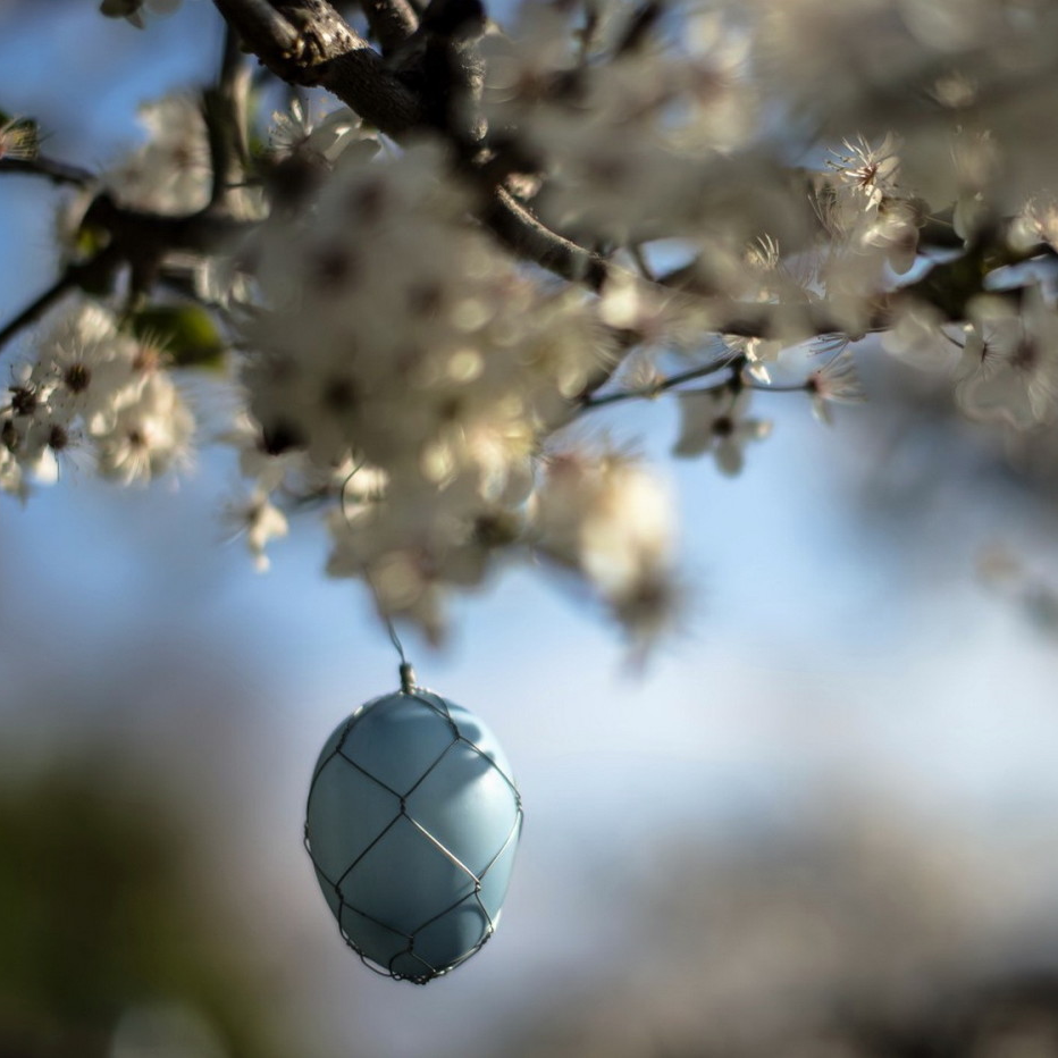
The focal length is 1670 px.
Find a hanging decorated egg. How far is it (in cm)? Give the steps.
Position in the image: (413, 831)
Opposite edges: (406, 671), (418, 980)
Apparent span = sqrt((418 - 406)^2 + (980 - 671)^2) = 309 px
Real span: about 6.4 cm
Distance = focal length * real span / apparent span = 1670 * 6.4 / 309 = 34.6 cm
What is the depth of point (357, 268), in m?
0.242
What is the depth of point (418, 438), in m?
0.249
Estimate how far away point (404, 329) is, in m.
0.242
